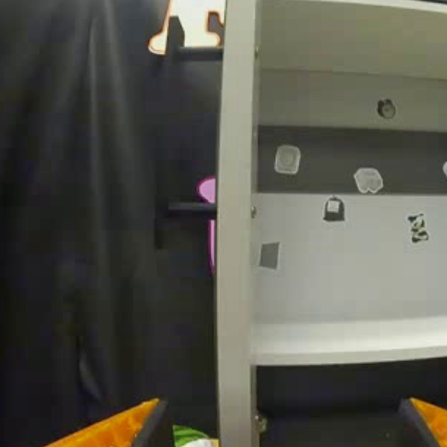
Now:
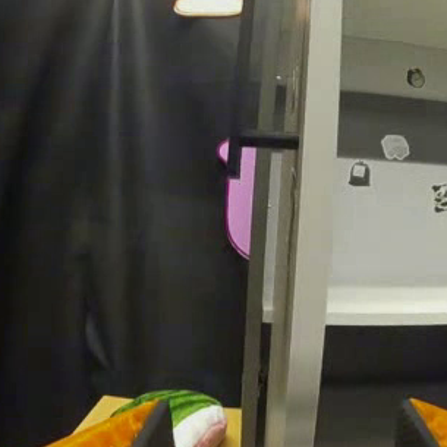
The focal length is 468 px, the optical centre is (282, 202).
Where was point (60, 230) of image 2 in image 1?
[49, 271]
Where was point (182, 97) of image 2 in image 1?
[161, 137]
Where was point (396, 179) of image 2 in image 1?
[371, 212]
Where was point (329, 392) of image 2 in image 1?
[313, 424]
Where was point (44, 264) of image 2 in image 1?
[34, 305]
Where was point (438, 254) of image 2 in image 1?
[418, 284]
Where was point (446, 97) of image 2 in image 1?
[417, 126]
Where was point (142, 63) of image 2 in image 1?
[121, 105]
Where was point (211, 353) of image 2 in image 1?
[202, 387]
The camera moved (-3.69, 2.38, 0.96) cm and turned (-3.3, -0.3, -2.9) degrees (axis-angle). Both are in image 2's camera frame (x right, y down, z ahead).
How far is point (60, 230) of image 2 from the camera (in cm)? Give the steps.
Same point in image 1: (49, 271)
Lens distortion: too large to triangulate
Estimated depth: about 93.9 cm
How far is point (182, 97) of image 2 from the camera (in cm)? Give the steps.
Same point in image 1: (161, 137)
Lens distortion: too large to triangulate
Estimated depth: about 103.8 cm
